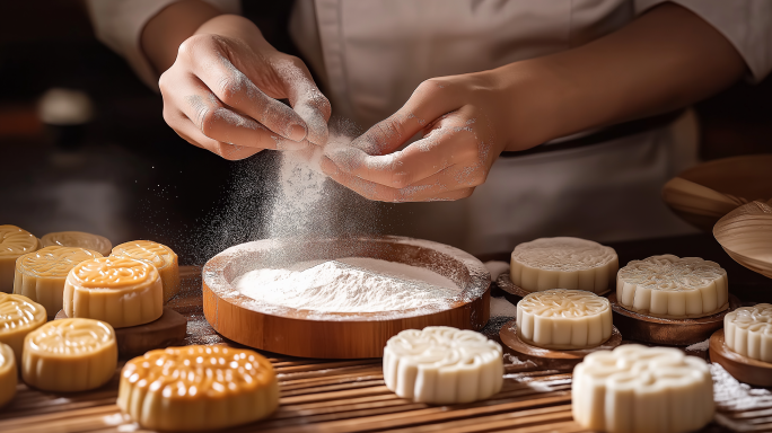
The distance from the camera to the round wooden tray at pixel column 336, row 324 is 22.3 inches.
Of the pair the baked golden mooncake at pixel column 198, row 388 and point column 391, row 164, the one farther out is point column 391, row 164.
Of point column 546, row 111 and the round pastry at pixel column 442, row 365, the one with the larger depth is point column 546, row 111.
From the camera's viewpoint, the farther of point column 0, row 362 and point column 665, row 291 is point column 665, row 291.
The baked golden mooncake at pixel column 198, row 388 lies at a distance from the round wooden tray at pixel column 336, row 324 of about 3.8 inches.
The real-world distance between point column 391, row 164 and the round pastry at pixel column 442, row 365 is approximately 5.8 inches.
